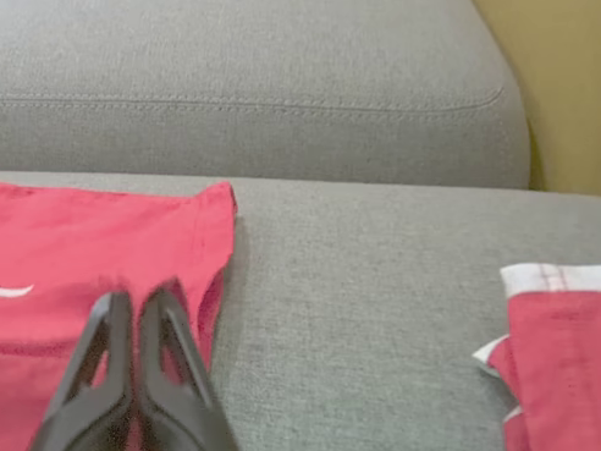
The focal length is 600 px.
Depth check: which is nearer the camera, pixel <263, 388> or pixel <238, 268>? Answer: Pixel <263, 388>.
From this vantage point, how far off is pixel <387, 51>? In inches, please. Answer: Around 19.7 in.
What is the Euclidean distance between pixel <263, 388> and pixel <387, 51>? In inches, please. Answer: Around 14.4 in.
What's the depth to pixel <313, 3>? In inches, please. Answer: Around 21.8 in.
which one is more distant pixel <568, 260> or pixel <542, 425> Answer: Pixel <568, 260>.
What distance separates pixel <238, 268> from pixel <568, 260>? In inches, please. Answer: Around 5.1 in.
